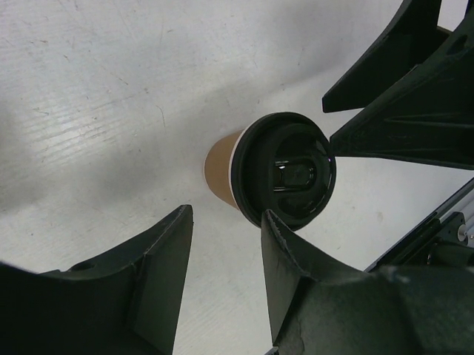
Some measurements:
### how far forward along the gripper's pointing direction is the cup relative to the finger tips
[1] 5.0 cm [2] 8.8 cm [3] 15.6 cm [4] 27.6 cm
1

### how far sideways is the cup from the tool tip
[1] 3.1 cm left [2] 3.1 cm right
2

